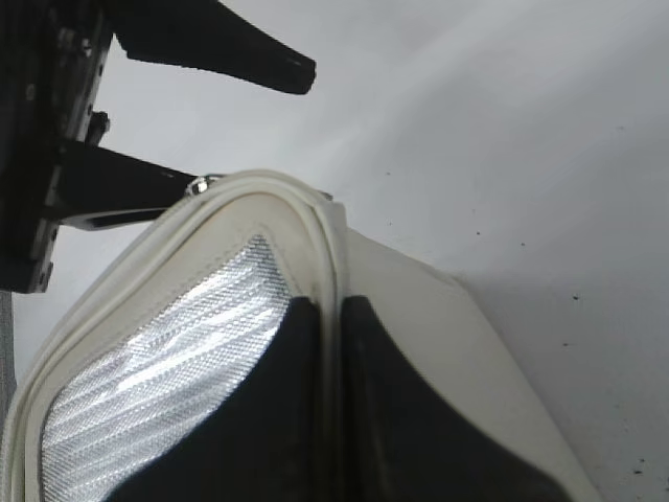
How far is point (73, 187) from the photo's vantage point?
161 mm

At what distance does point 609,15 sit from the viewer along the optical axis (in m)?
0.216

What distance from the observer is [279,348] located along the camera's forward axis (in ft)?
0.304

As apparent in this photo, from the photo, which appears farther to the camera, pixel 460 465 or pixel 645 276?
pixel 645 276

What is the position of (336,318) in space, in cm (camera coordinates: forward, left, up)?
(10.8, 0.0, -1.8)

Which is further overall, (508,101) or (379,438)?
(508,101)

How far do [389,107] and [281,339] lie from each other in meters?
0.193

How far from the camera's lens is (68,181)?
161 mm

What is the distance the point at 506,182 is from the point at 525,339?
2.66 inches

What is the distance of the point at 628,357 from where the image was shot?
19.2 cm

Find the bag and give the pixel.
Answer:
(418, 314)

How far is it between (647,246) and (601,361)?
4.7cm

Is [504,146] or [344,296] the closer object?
[344,296]

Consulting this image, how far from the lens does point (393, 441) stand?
2.60 inches

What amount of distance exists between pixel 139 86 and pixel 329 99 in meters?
0.179

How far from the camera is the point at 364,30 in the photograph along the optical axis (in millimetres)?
283

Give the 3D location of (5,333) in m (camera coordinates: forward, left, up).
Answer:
(0.443, 0.283, -0.087)

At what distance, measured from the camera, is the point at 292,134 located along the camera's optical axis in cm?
29.8
